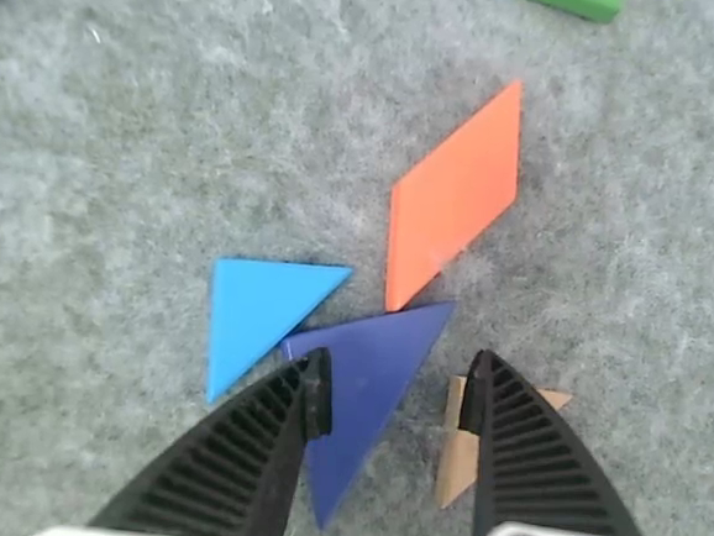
- How far off is the dark blue triangle at x=362, y=376 from whoever took this picture?
[a] 1.7 centimetres
[b] 3.5 centimetres
[c] 7.0 centimetres
[d] 14.2 centimetres
- d
- I need the actual distance from the orange parallelogram at x=452, y=196 to point x=135, y=426, not the on-screen one.
[a] 37.8 centimetres
[b] 10.1 centimetres
[c] 5.2 centimetres
[d] 19.5 centimetres
- b
- Say the depth of the orange parallelogram at x=452, y=196.
[a] 9.6 centimetres
[b] 15.4 centimetres
[c] 39.8 centimetres
[d] 24.8 centimetres
- b
- What's the depth of point x=135, y=409 in this frame?
[a] 7.6 centimetres
[b] 13.6 centimetres
- b
- Please compute the straight-line distance between the light blue triangle at x=251, y=320 and the dark blue triangle at x=362, y=376.
[a] 4.5 centimetres
[b] 3.2 centimetres
- b
- The light blue triangle at x=251, y=320 — depth?
[a] 13.7 centimetres
[b] 42.7 centimetres
[c] 24.2 centimetres
- a
- please estimate depth for point x=135, y=426
[a] 8.0 centimetres
[b] 23.1 centimetres
[c] 39.3 centimetres
[d] 13.6 centimetres
- d
